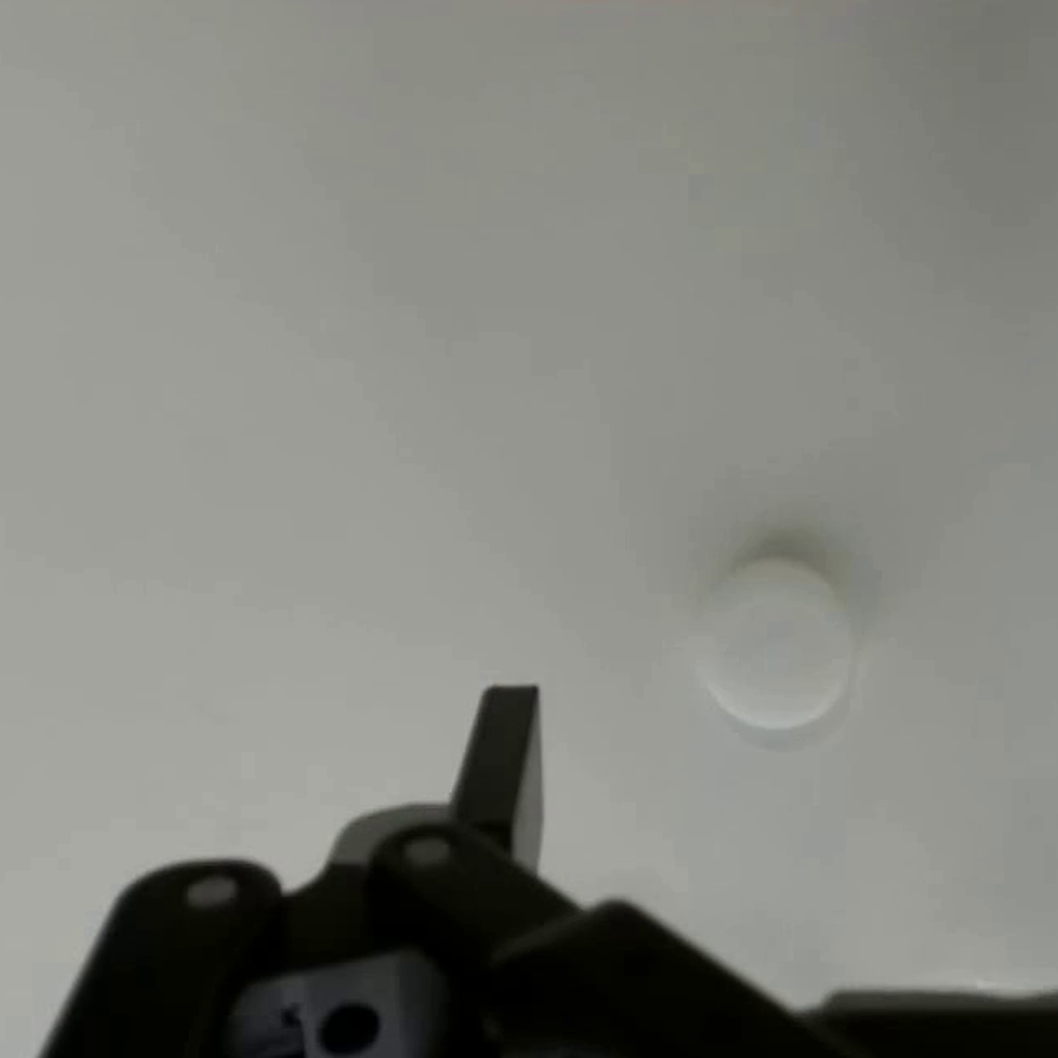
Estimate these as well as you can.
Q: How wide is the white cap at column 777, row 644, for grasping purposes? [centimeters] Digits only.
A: 2.8
